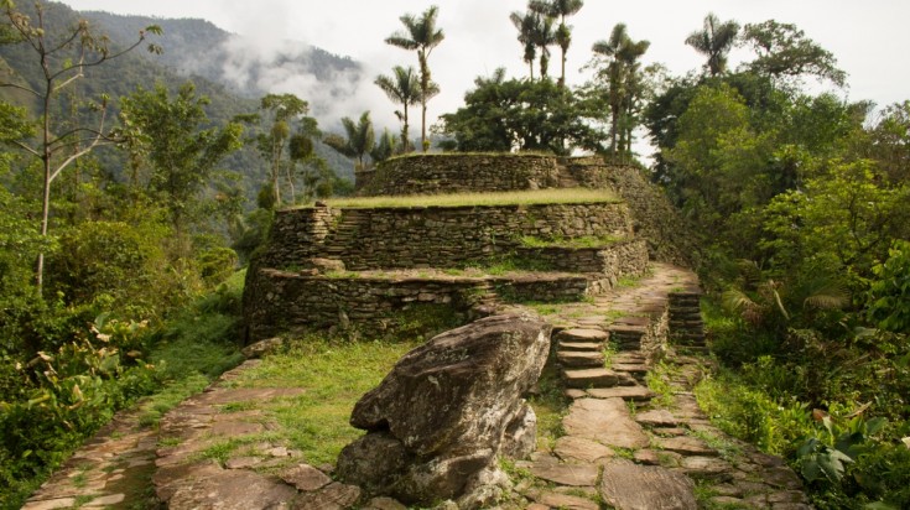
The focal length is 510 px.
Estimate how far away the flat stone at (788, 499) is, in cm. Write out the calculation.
Opposite edges: (767, 500), (807, 500)
Actual size ≈ 30.1 cm
Size in pixels = 807 - 767 = 40 px
Depth = focal length · actual size / size in pixels = 510 · 30.1 / 40 = 383.8 cm
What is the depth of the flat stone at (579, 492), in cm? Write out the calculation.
Opposite edges: (553, 489), (599, 495)
Actual size ≈ 34.2 cm
Size in pixels = √((599 - 553)² + (495 - 489)²) = 46 px
Depth = focal length · actual size / size in pixels = 510 · 34.2 / 46 = 379.2 cm
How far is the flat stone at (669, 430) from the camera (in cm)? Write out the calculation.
Opposite edges: (653, 432), (686, 430)
Actual size ≈ 31.7 cm
Size in pixels = √((686 - 653)² + (432 - 430)²) = 33 px
Depth = focal length · actual size / size in pixels = 510 · 31.7 / 33 = 489.9 cm
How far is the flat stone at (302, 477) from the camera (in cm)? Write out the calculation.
Opposite edges: (280, 474), (331, 481)
Actual size ≈ 39.3 cm
Size in pixels = √((331 - 280)² + (481 - 474)²) = 51 px
Depth = focal length · actual size / size in pixels = 510 · 39.3 / 51 = 393.0 cm
